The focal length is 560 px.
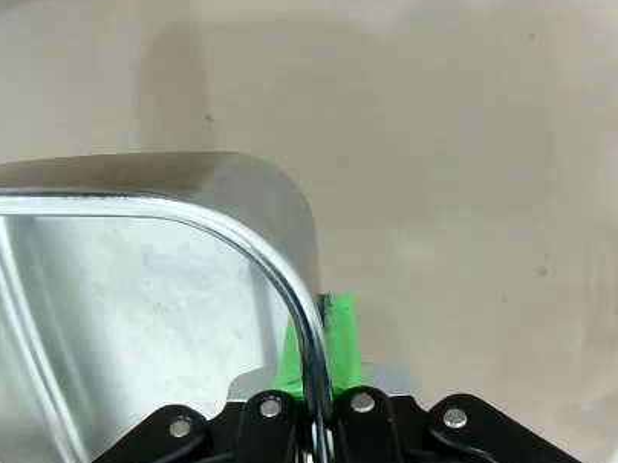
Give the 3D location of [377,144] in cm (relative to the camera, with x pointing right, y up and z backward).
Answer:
(3.3, 4.2, -26.6)

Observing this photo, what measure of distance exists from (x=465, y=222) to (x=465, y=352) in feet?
0.25

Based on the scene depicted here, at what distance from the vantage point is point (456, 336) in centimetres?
29.0

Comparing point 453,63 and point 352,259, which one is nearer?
point 453,63

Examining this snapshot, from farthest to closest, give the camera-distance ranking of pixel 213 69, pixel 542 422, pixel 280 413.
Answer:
pixel 542 422, pixel 213 69, pixel 280 413

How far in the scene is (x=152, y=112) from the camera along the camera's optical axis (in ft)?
0.93

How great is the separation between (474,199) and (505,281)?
0.05m

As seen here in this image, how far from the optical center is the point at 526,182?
25.7 cm

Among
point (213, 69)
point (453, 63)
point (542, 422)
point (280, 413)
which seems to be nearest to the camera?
point (280, 413)

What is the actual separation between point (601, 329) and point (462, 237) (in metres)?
0.10

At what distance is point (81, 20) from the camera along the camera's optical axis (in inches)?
10.80

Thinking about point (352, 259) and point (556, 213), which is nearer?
point (556, 213)

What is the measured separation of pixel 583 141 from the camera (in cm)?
24.5

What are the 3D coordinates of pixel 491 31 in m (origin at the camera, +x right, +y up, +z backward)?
(0.085, 0.093, -0.238)

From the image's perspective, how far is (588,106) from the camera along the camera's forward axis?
0.24 meters

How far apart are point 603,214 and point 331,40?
16.2 cm

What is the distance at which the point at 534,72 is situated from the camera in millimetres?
240

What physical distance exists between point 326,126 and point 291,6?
2.40 inches

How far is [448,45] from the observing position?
244 millimetres

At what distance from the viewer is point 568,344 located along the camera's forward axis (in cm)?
27.9

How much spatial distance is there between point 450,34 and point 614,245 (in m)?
0.14

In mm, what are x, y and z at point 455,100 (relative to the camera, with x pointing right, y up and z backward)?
(69, 62, -252)
